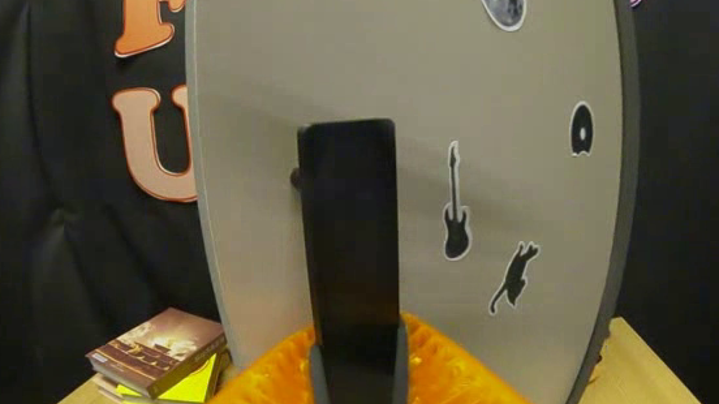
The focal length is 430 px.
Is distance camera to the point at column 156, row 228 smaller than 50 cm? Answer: no
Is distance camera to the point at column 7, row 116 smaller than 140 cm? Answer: yes
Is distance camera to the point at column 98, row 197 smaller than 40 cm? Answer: no
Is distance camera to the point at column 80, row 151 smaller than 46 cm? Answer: no
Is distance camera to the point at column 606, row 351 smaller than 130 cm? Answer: yes
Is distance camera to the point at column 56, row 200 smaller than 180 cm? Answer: yes
